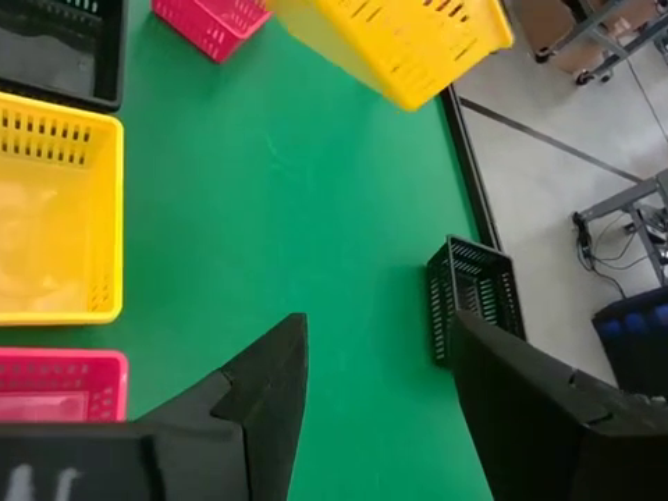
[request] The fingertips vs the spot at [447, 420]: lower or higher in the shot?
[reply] In the shot, the fingertips appear higher than the spot at [447, 420].
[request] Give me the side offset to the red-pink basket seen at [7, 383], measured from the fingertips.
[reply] 20.8 centimetres to the left, roughly.
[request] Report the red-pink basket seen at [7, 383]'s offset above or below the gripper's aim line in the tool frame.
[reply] You'd move 11.3 centimetres down.
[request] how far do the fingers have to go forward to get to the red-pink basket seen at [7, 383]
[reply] Estimated 12.6 centimetres.
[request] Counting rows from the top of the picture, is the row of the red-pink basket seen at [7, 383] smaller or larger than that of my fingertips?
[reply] The row number is larger for the red-pink basket seen at [7, 383].
